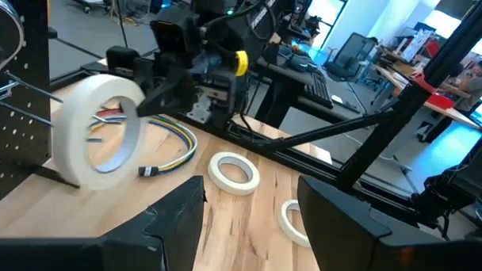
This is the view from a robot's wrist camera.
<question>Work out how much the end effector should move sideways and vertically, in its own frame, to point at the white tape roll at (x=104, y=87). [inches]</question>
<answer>left by 5.0 inches; up by 1.0 inches</answer>
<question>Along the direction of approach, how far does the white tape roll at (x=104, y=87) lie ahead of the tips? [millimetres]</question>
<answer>143 millimetres</answer>
